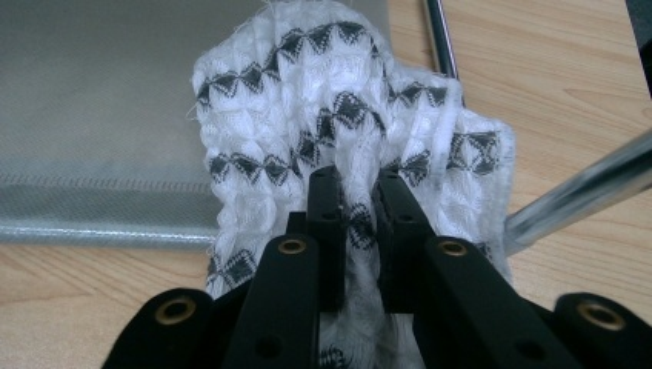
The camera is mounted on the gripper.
camera-to-black-and-white patterned cloth located at column 331, row 116 distance (centimetres) = 9.0
the surface at column 406, row 237 distance from lens (centimetres) = 7.3
closer one (the surface at column 134, row 74, the surface at column 399, row 220) = surface at column 399, row 220
depth to the surface at column 351, row 171 (centimetres) = 8.7
the surface at column 419, row 319 observed depth (centimetres) = 7.4
the surface at column 157, row 76 distance from lens (centimetres) = 15.1
depth reading for the surface at column 225, row 194 (centimetres) = 9.4
